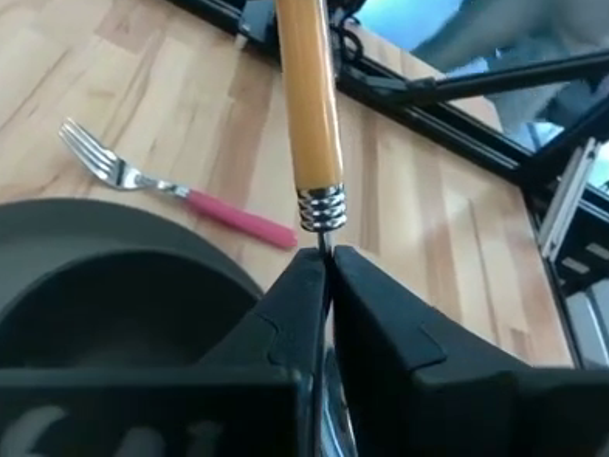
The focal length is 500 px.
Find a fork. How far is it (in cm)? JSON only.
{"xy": [115, 172], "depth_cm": 36.5}
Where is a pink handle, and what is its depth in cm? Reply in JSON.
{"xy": [208, 206], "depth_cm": 38.4}
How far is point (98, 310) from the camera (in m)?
0.246
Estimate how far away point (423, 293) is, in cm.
44.9
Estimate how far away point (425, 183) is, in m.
0.559
